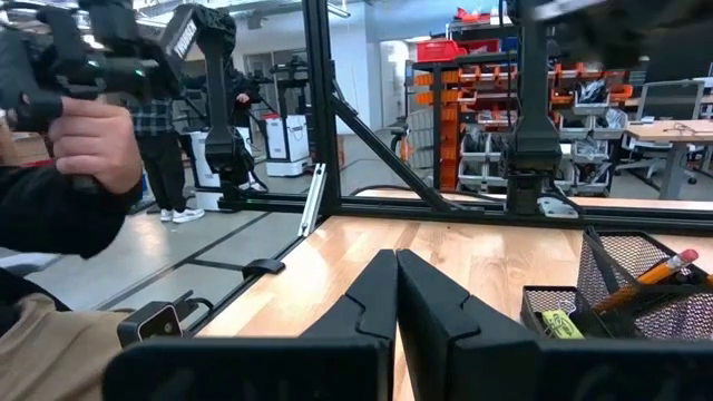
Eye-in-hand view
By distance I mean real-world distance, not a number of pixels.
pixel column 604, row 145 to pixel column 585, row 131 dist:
0.4 feet
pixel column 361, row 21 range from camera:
15.0 feet
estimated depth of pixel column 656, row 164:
11.1 feet
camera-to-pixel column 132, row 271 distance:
8.2 feet
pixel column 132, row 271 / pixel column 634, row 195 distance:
12.8 feet
